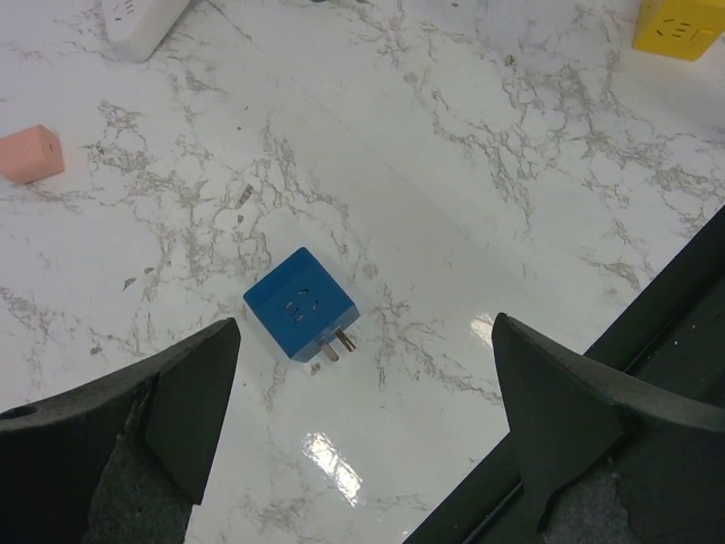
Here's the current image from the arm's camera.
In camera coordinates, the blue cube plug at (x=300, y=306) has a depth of 0.313 metres.
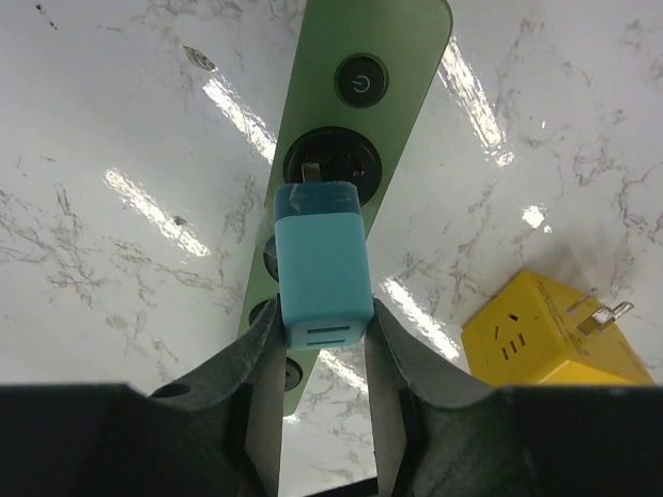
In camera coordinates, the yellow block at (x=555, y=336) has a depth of 0.190 metres.
